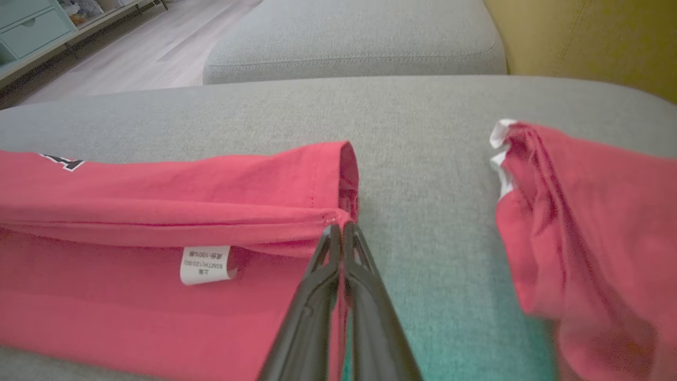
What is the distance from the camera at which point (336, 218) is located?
105 millimetres

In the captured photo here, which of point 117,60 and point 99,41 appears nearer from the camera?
point 117,60

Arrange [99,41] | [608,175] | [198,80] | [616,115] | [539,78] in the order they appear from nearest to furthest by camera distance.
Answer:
[608,175], [616,115], [539,78], [198,80], [99,41]

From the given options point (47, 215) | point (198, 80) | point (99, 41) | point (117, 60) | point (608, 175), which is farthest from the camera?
point (99, 41)

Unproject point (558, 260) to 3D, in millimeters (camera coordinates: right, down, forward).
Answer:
(74, 17, 86)

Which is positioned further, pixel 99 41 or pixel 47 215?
pixel 99 41

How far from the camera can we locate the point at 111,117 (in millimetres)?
283

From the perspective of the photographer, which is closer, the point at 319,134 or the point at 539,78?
the point at 319,134

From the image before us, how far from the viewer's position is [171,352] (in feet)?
0.382

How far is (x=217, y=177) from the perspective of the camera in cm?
13.6

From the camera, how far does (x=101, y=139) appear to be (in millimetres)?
250

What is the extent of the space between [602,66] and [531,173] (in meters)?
0.358

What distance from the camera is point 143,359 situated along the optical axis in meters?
0.117

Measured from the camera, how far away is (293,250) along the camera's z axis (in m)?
0.114

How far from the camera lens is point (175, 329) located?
0.122 meters

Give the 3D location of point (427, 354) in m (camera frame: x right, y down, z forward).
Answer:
(0.039, 0.062, 0.112)

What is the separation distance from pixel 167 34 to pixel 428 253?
2.436m

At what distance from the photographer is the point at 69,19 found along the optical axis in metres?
1.563

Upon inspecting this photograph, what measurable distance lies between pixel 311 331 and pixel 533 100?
0.279 meters

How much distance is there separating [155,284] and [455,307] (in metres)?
0.152

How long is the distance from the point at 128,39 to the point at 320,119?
8.447 ft

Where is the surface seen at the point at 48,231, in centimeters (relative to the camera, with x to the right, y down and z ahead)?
(-16.1, 1.1, 13.7)

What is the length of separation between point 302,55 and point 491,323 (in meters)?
0.455
